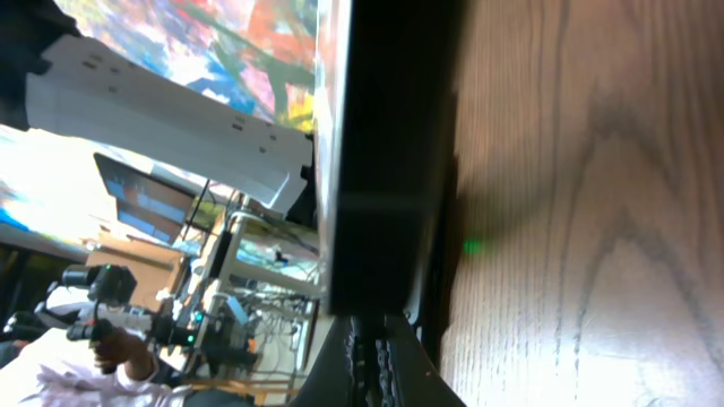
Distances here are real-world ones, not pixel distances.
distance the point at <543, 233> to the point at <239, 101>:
45.0 inches
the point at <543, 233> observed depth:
11.5 inches
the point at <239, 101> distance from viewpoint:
48.3 inches
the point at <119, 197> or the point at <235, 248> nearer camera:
the point at <235, 248>
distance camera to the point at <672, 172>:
9.0 inches
